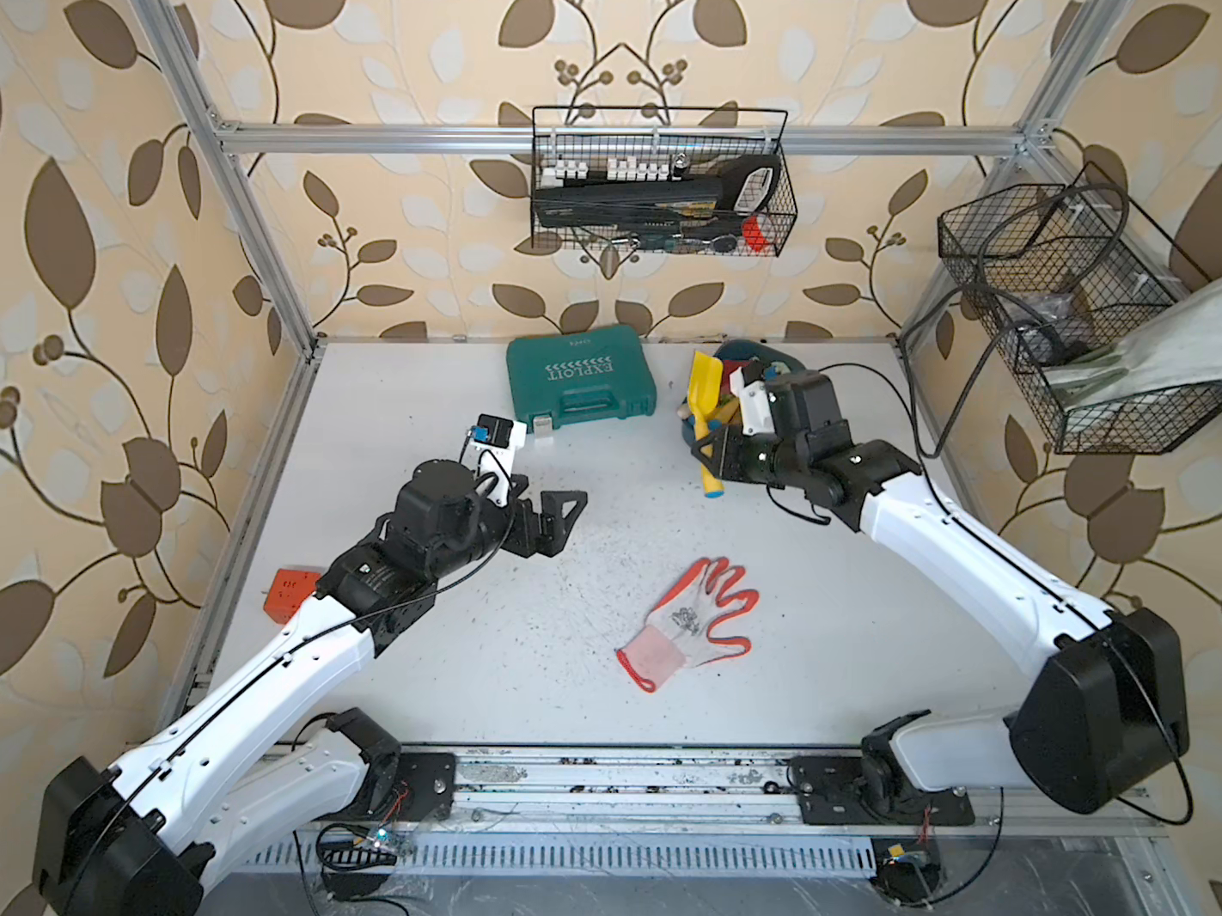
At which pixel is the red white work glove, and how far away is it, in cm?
(675, 631), 86.6 cm
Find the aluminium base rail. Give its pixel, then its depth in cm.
(460, 811), 74.0 cm
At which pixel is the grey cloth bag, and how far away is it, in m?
(1206, 337), 0.609 m
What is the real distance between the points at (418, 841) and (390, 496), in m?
0.452
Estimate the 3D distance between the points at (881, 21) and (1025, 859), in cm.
102.5
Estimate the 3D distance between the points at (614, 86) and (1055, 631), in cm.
80.4
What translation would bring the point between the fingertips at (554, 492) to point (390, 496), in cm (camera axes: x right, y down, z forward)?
-14.0, -2.5, -19.6
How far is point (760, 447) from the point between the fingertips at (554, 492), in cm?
24.3
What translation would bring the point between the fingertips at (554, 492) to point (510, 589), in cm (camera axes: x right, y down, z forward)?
-6.7, 16.5, 16.7
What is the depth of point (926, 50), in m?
0.848
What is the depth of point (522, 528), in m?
0.650
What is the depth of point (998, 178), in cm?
97.1
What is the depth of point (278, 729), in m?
0.471
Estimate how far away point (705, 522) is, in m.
0.992
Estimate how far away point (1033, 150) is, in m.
0.903
